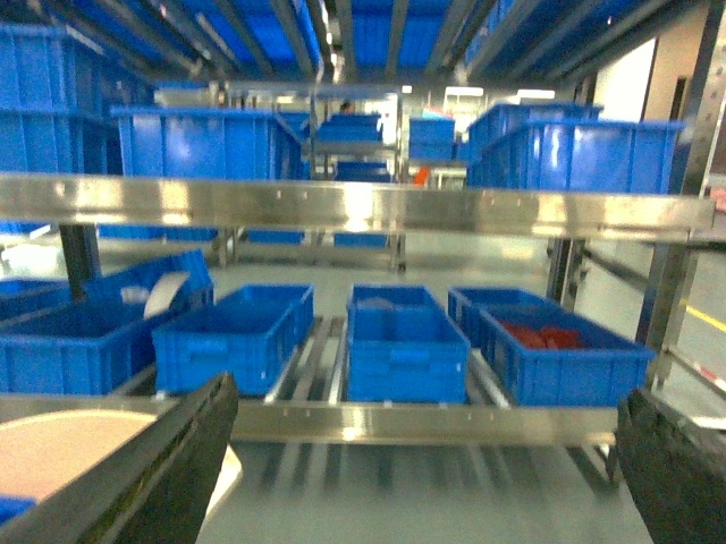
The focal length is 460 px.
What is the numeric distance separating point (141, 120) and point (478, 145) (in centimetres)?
97.1

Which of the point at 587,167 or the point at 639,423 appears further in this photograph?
the point at 587,167

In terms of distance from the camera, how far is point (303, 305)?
1.714 metres

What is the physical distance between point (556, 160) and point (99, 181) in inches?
40.75

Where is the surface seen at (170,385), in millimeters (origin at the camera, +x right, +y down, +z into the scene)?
(-577, 302, 1308)

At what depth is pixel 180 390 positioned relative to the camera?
4.304 ft

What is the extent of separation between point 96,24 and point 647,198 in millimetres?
1510

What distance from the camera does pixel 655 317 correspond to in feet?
4.090

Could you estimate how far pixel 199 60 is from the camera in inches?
59.86

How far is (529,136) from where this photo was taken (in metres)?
1.015

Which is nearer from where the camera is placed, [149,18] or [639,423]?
[639,423]

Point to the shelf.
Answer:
[363,422]

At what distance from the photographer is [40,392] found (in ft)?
4.025

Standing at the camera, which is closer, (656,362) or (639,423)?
(639,423)

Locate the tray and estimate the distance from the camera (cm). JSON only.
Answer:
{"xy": [68, 448], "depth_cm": 33.2}

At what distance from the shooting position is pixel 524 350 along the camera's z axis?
1.201m

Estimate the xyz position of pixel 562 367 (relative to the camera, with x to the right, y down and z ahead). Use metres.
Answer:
(0.512, 0.232, 1.213)

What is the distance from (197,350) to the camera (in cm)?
127.9

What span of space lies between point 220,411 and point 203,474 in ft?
0.085
